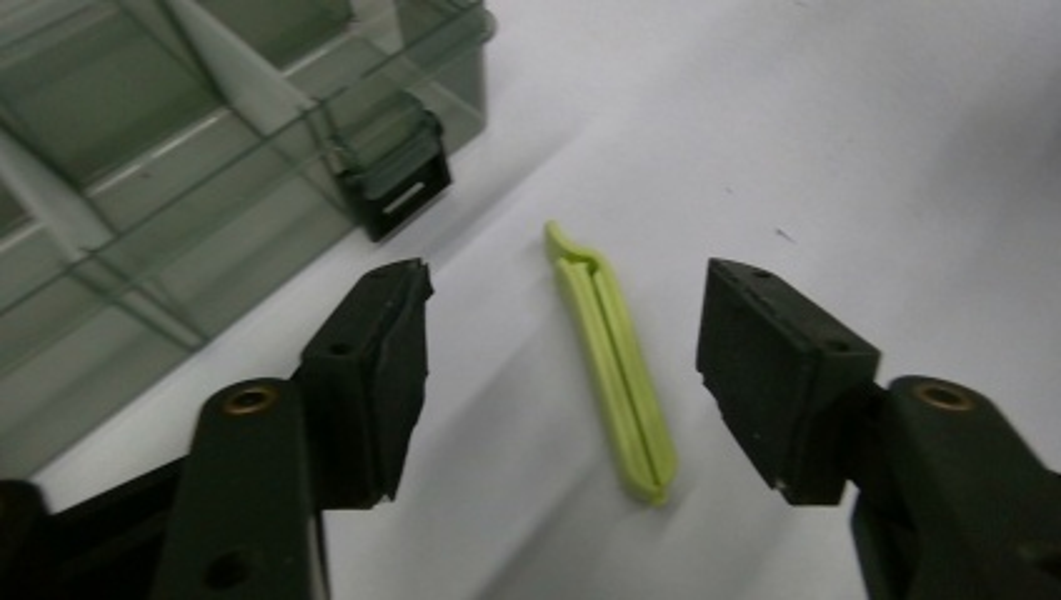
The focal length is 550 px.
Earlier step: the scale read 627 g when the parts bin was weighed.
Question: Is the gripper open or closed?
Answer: Open

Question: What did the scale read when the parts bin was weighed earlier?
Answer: The scale read 627 g.

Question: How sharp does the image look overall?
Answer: The image looks somewhat soft and slightly blurry.

Question: How long is it, the green clip near (x=614, y=368)? Measure in cm. No need to be exact. Leave out the unit.
Answer: 6

Question: Before I do anything, I need to know how wide the green clip near (x=614, y=368) is. Measure in cm. No need to be exact. Leave out the unit.
Answer: 1

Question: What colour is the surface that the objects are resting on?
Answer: White or light grey

